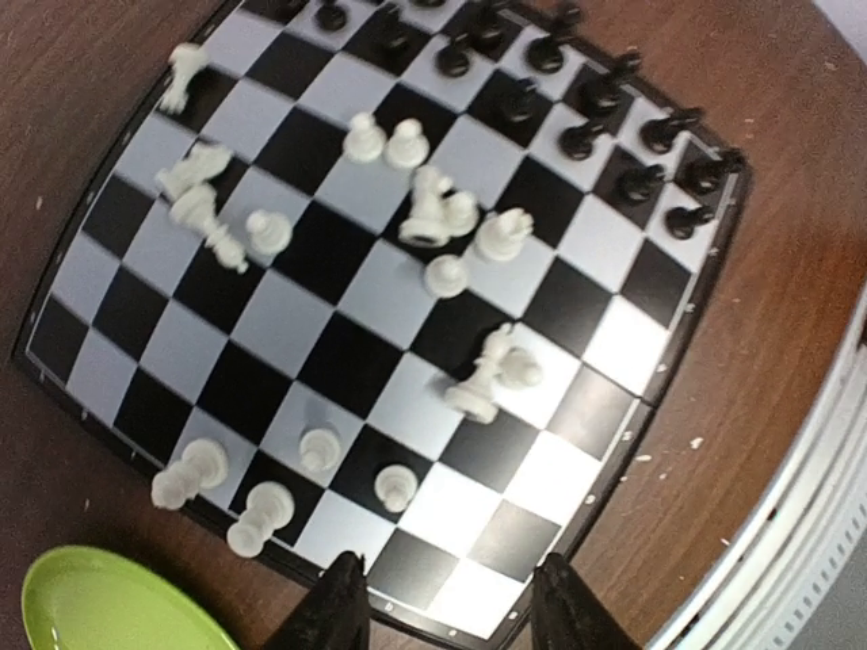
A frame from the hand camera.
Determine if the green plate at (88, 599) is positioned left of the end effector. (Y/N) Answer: Y
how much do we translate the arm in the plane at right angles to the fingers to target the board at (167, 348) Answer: 5 in left, 1 in up
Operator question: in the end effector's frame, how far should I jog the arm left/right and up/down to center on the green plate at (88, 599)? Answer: 8 in left, 4 in down
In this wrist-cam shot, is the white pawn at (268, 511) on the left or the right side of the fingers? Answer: left
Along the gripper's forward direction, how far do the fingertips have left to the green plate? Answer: 1 in
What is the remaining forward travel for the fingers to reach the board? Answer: 3 in
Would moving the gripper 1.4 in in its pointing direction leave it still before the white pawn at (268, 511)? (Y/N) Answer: Y
